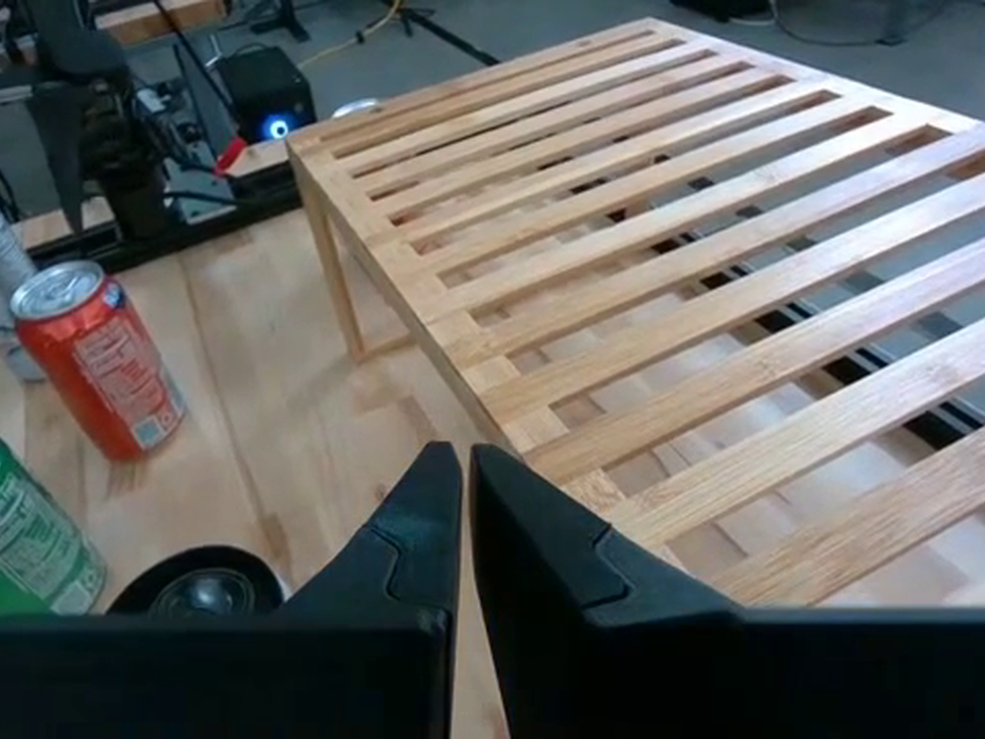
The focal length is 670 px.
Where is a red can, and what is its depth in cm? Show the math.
Location: (81, 331)
Edges: (40, 271), (161, 442)
Span in pixels = √((161 - 40)² + (442 - 271)²) = 209 px
Physical span ≈ 13.0 cm
Depth = focal length × physical span / span in pixels = 670 × 13.0 / 209 = 41.7 cm
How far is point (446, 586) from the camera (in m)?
0.063
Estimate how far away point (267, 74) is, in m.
2.098
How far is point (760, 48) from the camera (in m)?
2.820
